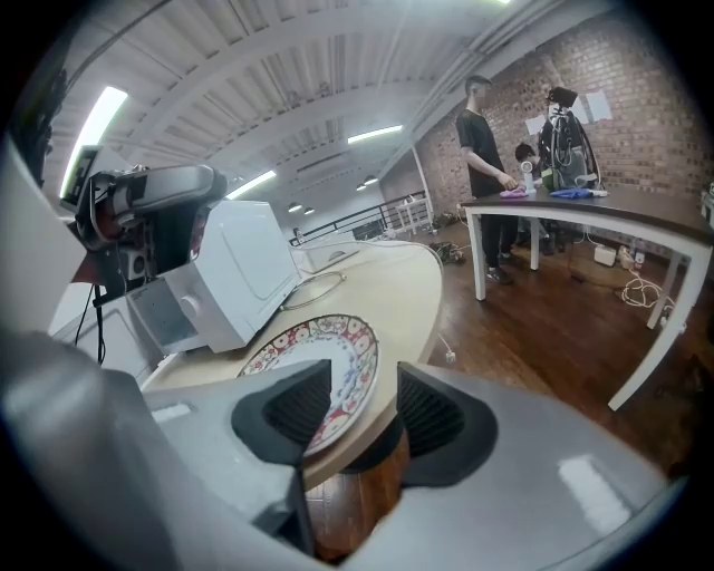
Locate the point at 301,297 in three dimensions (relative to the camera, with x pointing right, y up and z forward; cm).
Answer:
(-13.4, -3.6, 36.9)

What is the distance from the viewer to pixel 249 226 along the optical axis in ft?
0.929

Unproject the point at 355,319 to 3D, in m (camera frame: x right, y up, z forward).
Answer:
(-0.006, -0.041, 0.177)

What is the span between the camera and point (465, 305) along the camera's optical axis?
1.114 metres

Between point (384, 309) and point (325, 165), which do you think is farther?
point (325, 165)

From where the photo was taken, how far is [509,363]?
625 mm

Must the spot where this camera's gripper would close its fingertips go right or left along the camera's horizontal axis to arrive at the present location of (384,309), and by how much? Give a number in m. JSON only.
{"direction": "right", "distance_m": 0.038}

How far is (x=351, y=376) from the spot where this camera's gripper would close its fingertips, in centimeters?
3.2

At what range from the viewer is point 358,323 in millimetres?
171

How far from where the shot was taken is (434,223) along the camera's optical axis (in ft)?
11.225

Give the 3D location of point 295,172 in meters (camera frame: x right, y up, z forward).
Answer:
(-1.755, 2.900, 3.864)

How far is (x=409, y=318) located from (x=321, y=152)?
477.8 centimetres

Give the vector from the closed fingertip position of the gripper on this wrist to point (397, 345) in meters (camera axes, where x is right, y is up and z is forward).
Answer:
(0.042, -0.009, 0.050)

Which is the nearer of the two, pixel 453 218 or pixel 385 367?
pixel 385 367

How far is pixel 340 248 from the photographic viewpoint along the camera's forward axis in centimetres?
55.5

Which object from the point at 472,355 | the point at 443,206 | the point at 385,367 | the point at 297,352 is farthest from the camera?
the point at 443,206

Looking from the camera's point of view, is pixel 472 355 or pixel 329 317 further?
pixel 472 355

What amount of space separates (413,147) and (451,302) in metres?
4.431

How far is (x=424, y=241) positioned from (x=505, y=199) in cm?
236.5

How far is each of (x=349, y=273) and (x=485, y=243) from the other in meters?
1.342

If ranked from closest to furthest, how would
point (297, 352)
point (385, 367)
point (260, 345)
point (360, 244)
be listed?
point (385, 367), point (297, 352), point (260, 345), point (360, 244)

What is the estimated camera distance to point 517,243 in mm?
1530

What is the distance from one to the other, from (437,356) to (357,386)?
0.916m

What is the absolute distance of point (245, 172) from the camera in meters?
2.943

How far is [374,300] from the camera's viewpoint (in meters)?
0.251

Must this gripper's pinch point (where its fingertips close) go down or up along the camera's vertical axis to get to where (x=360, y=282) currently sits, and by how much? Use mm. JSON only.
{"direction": "up", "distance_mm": 50}

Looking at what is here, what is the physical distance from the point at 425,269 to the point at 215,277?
1.052ft
